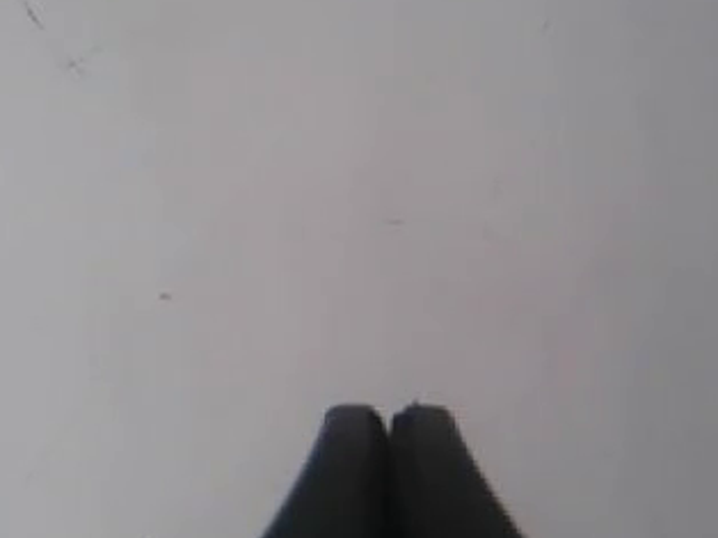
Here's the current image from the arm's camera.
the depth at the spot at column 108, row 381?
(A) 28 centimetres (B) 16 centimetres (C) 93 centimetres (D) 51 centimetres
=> (A)
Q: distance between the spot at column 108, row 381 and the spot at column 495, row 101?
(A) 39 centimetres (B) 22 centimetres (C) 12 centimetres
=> (C)
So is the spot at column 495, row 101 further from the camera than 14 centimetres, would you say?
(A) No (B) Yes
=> (B)
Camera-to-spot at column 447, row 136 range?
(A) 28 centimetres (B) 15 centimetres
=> (A)
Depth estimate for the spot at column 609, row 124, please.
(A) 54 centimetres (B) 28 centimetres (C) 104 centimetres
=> (B)
